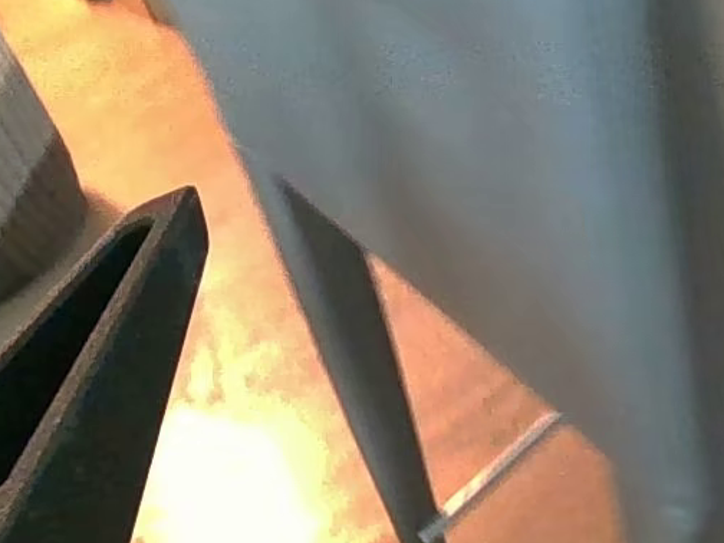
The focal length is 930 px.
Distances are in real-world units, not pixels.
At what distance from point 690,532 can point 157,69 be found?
162.9cm

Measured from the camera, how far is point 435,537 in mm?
803

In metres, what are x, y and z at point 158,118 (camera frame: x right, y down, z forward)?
(-0.336, -0.262, 1.645)

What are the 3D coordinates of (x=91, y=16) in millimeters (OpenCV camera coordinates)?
(-562, -544, 2056)

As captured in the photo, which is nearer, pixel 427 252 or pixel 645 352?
pixel 645 352

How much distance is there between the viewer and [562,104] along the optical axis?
204 mm

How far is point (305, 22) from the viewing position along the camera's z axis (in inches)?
12.86

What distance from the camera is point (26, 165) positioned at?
135.0 cm

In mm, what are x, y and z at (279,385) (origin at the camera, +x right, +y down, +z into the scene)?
(-87, 132, 1100)

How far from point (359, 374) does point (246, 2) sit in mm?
355

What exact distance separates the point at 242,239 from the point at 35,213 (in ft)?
0.953

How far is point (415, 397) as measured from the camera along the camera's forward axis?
1.028 m

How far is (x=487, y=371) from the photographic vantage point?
1025 mm

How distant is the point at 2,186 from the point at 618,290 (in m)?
1.201

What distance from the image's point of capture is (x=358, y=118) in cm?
33.4

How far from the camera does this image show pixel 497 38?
0.699ft

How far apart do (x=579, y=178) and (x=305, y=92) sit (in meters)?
0.178

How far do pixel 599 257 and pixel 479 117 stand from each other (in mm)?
50

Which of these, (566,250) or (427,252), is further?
(427,252)

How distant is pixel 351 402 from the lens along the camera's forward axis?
0.698 metres
